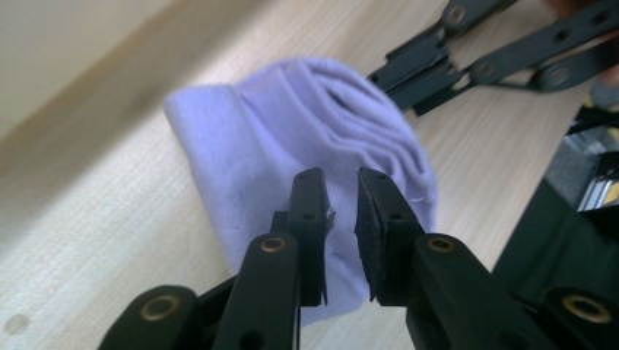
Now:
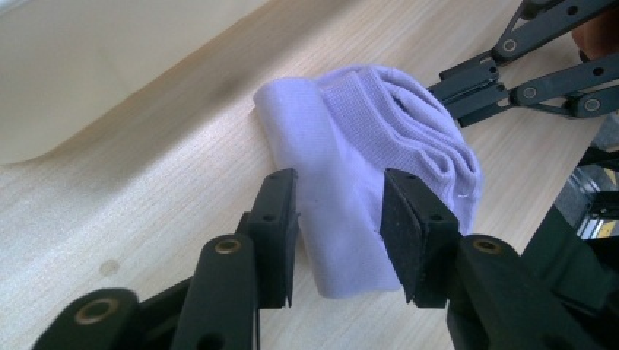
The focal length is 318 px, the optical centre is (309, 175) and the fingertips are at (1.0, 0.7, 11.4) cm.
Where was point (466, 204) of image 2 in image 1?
[422, 208]
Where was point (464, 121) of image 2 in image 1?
[421, 109]
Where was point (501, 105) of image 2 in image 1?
[458, 86]
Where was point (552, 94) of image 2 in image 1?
[512, 68]
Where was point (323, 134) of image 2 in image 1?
[242, 148]
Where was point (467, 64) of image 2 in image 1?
[415, 43]
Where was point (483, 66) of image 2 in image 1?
[433, 41]
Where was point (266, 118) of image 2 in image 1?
[180, 135]
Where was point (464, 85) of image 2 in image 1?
[411, 67]
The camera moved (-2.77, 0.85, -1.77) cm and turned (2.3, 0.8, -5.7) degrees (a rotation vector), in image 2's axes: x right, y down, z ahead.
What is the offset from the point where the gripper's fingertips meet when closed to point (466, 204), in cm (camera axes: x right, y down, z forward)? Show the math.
Same point in image 1: (422, 208)
Lens distortion: small
With the camera's turn undone = (422, 208) rotated by (-2.3, -0.8, 5.7) degrees = (413, 232)
Parallax in x = 413 − 466 = -53 px
Pixels from centre = 413 − 309 = 104 px
Depth = (focal length × move right − pixels from centre × move ahead) / parallax = (318 × (-2.77) − 104 × (-1.77)) / (-53) = (-880.86 − (-184.08)) / (-53) = -696.78 / (-53) = 13.1 cm
Right of the camera = (x − centre x) × depth / focal length = (466 − 309) × 13.1 / 318 = 6.5 cm
Down from the camera = (y − centre y) × depth / focal length = (204 − 175) × 13.1 / 318 = 1.2 cm
Offset = (right, down, depth) − fingertips = (6.5, 1.2, 13.1) − (1.0, 0.7, 11.4) = (5.5, 0.5, 1.7) cm
Between the fingers? no
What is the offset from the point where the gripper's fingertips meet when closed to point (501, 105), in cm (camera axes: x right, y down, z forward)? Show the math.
Same point in image 1: (458, 86)
Lens distortion: small
With the camera's turn undone = (458, 86) rotated by (-2.3, -0.8, 5.7) degrees = (459, 115)
Parallax in x = 459 − 501 = -42 px
Pixels from centre = 459 − 309 = 150 px
Depth = (focal length × move right − pixels from centre × move ahead) / parallax = (318 × (-2.77) − 150 × (-1.77)) / (-42) = (-880.86 − (-265.5)) / (-42) = -615.36 / (-42) = 14.7 cm
Right of the camera = (x − centre x) × depth / focal length = (501 − 309) × 14.7 / 318 = 8.9 cm
Down from the camera = (y − centre y) × depth / focal length = (105 − 175) × 14.7 / 318 = -3.2 cm
Offset = (right, down, depth) − fingertips = (8.9, -3.2, 14.7) − (1.0, 0.7, 11.4) = (7.9, -3.9, 3.3) cm
Between the fingers? no
